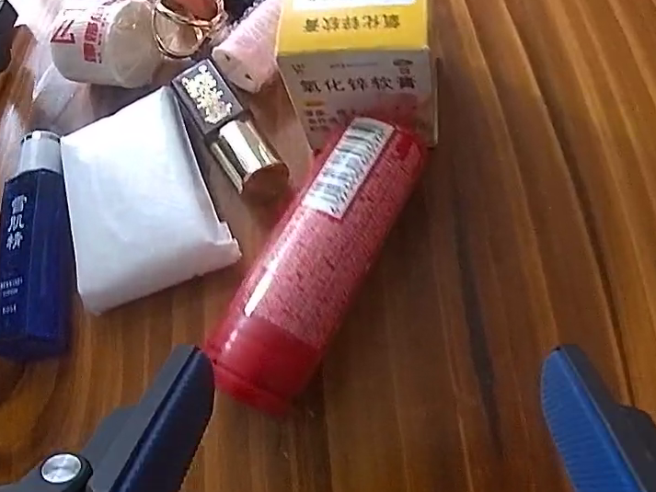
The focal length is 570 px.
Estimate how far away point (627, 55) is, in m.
0.203
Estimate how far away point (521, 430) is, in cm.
14.7
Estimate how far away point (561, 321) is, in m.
0.160
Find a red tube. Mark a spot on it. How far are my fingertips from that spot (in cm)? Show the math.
Where the fingertips would meet: at (381, 363), depth: about 12.9 cm
Red tube: at (267, 348), depth: about 13.7 cm
Ahead = object depth - fingertip depth = 13.7 - 12.9 = 0.8 cm
Right of the fingertips: about -2.8 cm
Down from the fingertips: about -0.1 cm
Straight-line distance = sqrt(ahead^2 + right^2 + down^2) = sqrt(0.8^2 + (-2.8)^2 + (-0.1)^2) = 2.9 cm
